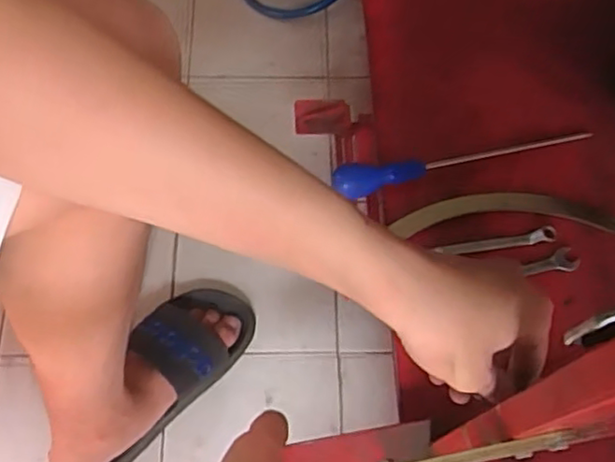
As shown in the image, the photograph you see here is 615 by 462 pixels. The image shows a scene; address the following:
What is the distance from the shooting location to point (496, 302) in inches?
12.29

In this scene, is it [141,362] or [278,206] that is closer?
[278,206]

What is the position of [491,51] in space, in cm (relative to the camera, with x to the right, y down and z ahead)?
(19.8, -19.3, 69.2)

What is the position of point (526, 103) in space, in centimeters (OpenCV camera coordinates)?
(23.1, -13.4, 67.5)

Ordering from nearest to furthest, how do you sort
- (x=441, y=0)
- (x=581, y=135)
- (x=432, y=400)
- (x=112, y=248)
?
1. (x=112, y=248)
2. (x=432, y=400)
3. (x=581, y=135)
4. (x=441, y=0)

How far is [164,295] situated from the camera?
30.78 inches

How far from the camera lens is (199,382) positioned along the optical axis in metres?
0.691

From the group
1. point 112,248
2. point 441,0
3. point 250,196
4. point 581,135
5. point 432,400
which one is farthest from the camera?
point 441,0

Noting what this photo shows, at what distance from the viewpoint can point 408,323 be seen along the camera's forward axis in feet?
0.999

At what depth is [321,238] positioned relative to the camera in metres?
0.295

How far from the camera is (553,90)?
66.9 centimetres

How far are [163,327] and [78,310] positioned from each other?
257mm

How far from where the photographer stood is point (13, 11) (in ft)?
0.814

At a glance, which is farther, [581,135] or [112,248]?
[581,135]

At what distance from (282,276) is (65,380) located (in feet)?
1.056

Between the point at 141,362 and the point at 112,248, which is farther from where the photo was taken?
the point at 141,362

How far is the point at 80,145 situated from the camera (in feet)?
0.903

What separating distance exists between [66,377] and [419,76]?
471 mm

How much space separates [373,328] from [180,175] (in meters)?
0.515

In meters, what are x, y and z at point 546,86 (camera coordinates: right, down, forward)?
(0.250, -0.151, 0.671)

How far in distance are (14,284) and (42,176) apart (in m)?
0.175

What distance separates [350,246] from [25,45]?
0.522ft

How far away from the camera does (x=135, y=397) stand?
65.4 cm
